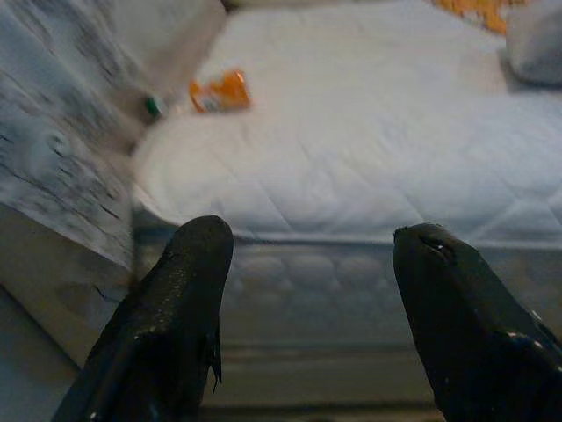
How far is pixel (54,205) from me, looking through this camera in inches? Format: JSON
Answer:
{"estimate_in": 12}
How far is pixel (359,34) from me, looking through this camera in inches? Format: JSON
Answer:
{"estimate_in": 34}
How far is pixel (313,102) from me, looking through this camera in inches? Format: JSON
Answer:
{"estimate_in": 23}
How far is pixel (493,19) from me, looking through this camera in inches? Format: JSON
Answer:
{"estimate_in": 34}
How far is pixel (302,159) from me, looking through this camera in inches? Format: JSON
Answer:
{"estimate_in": 18}
